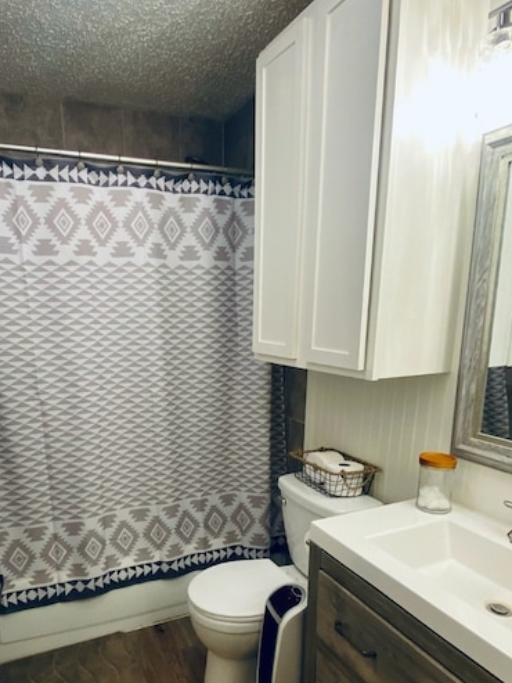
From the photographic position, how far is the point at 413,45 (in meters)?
1.34

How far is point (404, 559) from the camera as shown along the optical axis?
4.17 ft

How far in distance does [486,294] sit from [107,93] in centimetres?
169

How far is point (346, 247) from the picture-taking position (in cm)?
144

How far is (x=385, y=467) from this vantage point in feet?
5.41

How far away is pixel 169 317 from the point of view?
2.09 meters

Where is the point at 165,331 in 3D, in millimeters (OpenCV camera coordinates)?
(-396, -26, 2078)

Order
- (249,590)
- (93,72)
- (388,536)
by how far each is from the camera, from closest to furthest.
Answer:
(388,536)
(249,590)
(93,72)

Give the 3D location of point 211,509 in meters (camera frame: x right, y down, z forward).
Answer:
(-0.22, 0.80, 2.18)

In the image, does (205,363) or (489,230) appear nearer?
(489,230)

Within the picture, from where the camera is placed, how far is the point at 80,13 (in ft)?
5.42

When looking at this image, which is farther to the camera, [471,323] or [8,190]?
[8,190]

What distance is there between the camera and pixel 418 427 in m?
1.55

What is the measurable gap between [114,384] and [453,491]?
4.30 ft

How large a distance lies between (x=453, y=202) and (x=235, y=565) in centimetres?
139

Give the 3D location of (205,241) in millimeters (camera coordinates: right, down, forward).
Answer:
(-228, -398, 2153)

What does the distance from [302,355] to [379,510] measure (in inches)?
21.1

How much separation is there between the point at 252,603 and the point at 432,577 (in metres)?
0.64

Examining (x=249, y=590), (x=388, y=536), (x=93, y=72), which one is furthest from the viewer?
(x=93, y=72)

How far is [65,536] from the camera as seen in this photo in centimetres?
187

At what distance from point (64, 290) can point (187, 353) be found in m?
0.57

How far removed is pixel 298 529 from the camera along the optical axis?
67.0 inches

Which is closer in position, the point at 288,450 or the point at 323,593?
the point at 323,593
